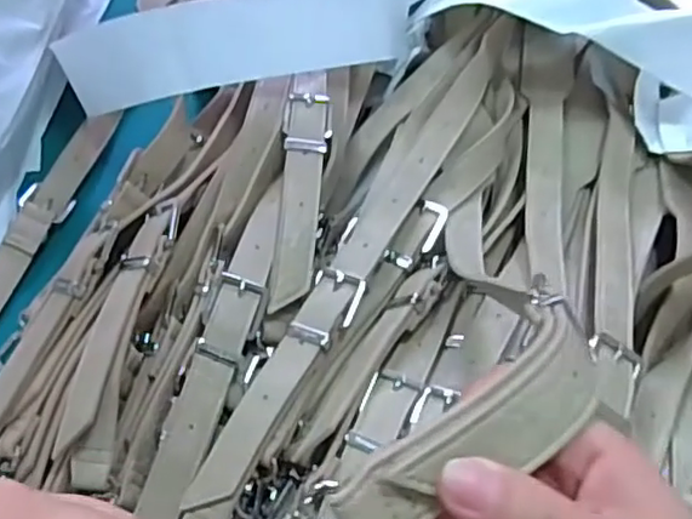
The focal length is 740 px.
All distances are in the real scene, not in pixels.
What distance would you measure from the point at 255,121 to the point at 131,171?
9.3 cm

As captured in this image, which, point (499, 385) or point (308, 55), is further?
point (308, 55)

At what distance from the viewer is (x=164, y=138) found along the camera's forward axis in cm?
49.5

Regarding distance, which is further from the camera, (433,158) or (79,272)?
(433,158)

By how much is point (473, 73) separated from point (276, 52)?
15.2 centimetres

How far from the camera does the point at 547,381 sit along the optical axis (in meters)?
0.234

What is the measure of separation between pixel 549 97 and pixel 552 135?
52 millimetres

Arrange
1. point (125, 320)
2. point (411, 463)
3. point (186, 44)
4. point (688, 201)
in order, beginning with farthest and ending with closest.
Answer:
point (688, 201), point (186, 44), point (125, 320), point (411, 463)

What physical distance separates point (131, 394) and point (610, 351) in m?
0.271

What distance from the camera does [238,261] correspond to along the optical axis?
17.77 inches

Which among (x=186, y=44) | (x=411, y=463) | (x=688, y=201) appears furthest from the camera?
(x=688, y=201)

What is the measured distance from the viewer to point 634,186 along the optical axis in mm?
578

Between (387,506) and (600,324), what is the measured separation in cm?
27.7

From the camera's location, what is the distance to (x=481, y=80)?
1.886 ft

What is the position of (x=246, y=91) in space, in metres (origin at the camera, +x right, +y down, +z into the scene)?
(-0.074, -0.123, 0.535)

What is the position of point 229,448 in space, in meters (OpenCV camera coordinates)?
(-0.065, 0.103, 0.404)

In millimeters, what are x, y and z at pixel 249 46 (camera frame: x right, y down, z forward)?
(-69, -150, 514)

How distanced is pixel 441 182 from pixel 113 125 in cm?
26.4

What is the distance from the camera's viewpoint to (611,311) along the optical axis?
1.527ft

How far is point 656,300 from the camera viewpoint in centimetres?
48.8

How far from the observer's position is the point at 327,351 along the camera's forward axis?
17.13 inches

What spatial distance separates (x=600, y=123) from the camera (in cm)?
60.3
